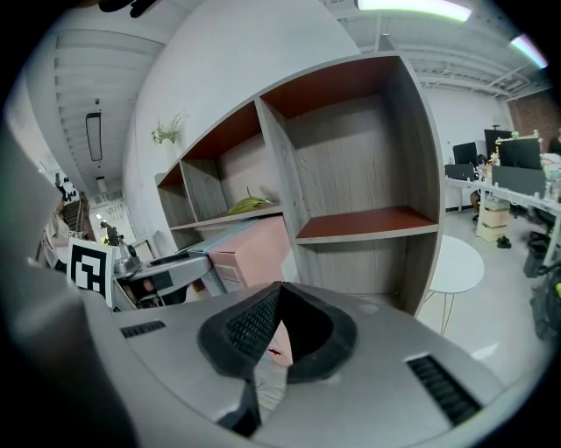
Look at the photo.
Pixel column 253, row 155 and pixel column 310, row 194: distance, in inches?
8.2 inches.
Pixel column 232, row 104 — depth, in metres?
0.345 metres.
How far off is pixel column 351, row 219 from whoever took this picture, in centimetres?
26.5 centimetres.
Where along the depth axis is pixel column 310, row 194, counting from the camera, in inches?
13.3 inches.
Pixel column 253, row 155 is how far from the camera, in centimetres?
37.0 centimetres.
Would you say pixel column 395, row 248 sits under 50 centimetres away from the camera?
Yes.
